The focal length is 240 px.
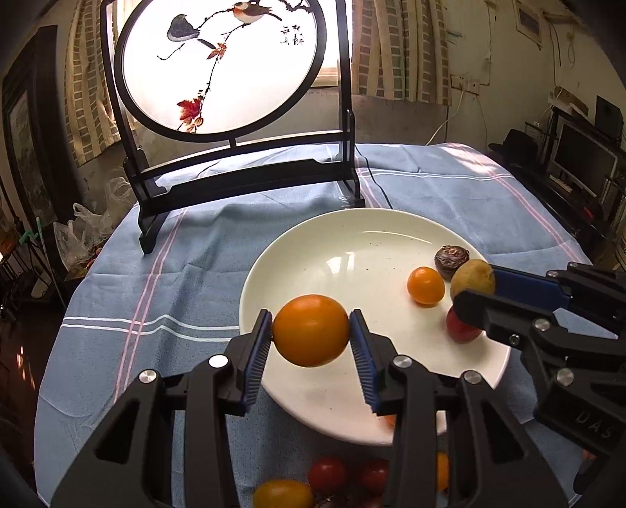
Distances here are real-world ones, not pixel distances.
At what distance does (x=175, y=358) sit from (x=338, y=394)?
0.154 m

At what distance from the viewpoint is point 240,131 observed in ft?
0.991

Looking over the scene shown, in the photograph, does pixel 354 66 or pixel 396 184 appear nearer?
pixel 396 184

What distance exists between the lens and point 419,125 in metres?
0.910

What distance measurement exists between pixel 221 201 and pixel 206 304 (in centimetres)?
21.6

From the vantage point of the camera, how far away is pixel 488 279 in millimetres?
96

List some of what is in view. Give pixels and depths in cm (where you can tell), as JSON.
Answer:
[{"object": "cable", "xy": [376, 184]}, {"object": "black-framed round bird screen", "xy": [223, 67], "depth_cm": 23.2}, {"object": "red fruit", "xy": [462, 332], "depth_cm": 16.9}, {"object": "blue tablecloth", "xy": [188, 274], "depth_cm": 26.1}, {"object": "white plate", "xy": [352, 250], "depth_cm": 27.7}]

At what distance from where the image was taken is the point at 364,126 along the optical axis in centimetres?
94.1

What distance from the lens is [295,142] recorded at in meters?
0.324

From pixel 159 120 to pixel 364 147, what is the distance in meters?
0.457

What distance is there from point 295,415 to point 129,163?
0.399m

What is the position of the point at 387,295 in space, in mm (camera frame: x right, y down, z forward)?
(79, 39, 231)

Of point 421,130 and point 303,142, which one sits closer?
point 303,142

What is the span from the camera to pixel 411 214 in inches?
10.94

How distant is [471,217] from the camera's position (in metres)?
0.328

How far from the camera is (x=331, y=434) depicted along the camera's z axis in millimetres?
120

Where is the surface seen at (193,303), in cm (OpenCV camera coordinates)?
(-12.8, 5.2, 24.1)

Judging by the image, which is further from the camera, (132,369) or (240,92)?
(240,92)
